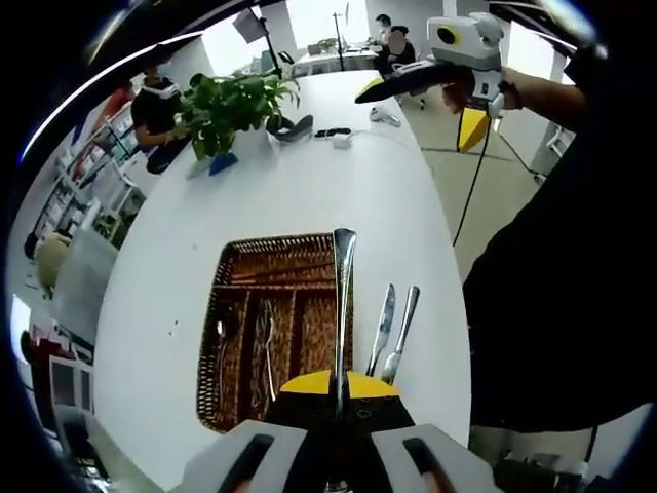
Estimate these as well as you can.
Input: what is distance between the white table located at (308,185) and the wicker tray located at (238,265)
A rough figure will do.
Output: Close to 10 in.
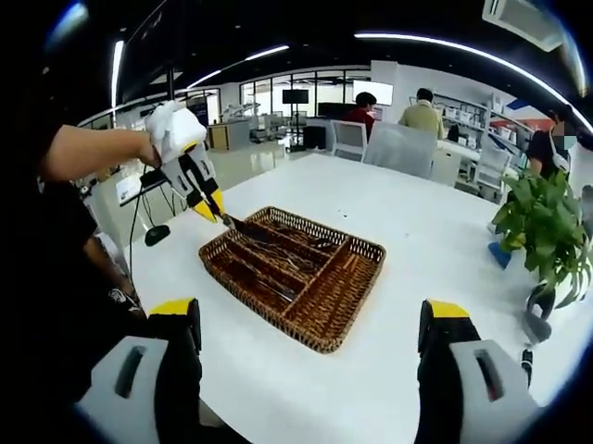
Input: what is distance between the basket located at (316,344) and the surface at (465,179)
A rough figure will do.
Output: Close to 149 in.
